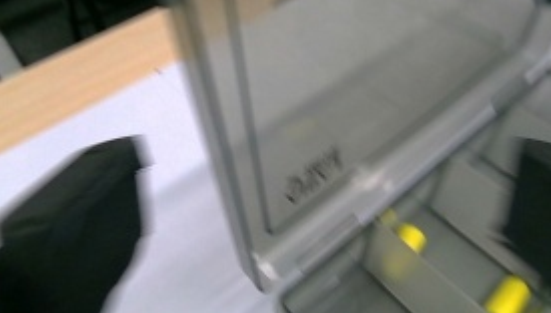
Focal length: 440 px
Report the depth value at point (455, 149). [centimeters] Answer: 19.3 centimeters
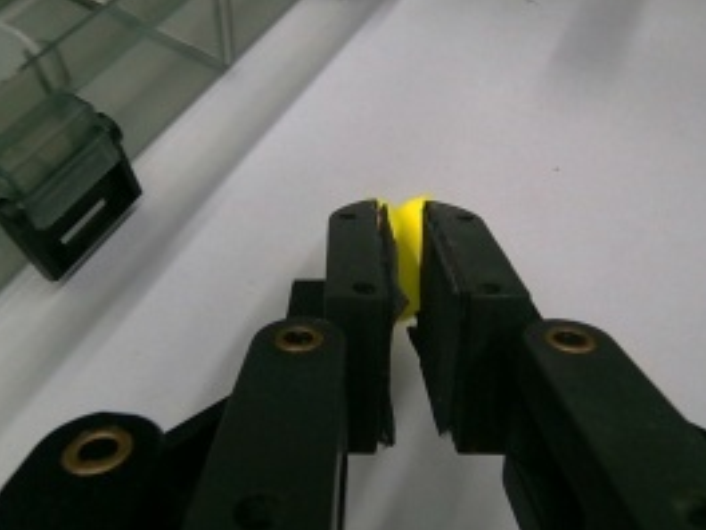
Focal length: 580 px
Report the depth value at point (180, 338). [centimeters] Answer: 12.0 centimeters
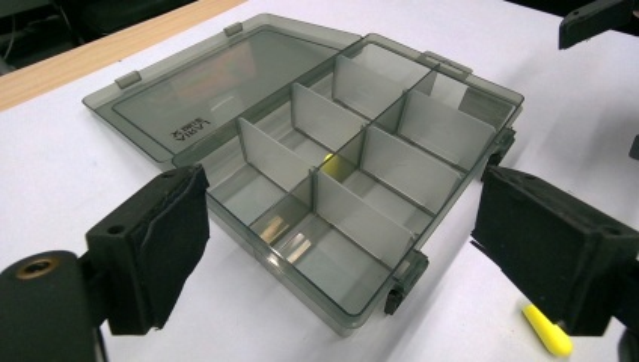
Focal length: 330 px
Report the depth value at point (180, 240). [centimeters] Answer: 8.2 centimeters
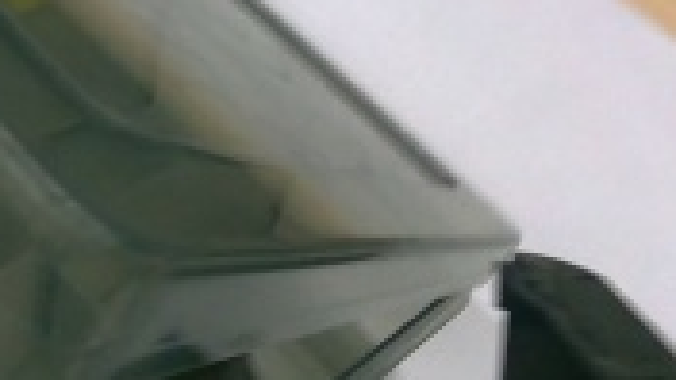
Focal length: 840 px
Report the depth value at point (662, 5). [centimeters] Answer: 38.9 centimeters
